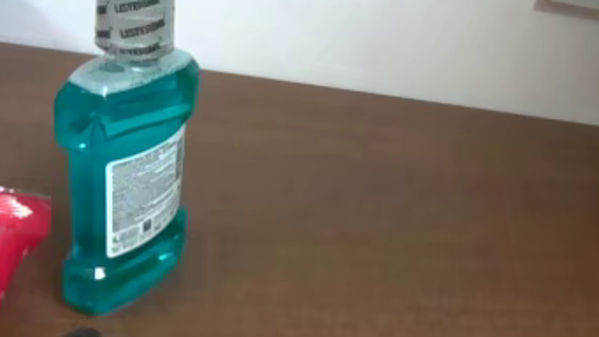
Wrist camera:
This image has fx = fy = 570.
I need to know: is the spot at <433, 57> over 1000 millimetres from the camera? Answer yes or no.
No.
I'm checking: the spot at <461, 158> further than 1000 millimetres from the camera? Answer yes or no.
No.
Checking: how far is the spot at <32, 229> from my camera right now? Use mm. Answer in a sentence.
I'd estimate 347 millimetres.
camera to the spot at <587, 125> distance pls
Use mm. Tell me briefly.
Close to 679 millimetres.
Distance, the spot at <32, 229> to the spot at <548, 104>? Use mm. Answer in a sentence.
I'd say 568 millimetres.
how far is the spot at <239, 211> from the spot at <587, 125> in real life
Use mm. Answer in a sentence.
I get 491 millimetres.
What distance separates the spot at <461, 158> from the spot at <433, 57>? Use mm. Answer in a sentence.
I get 143 millimetres.
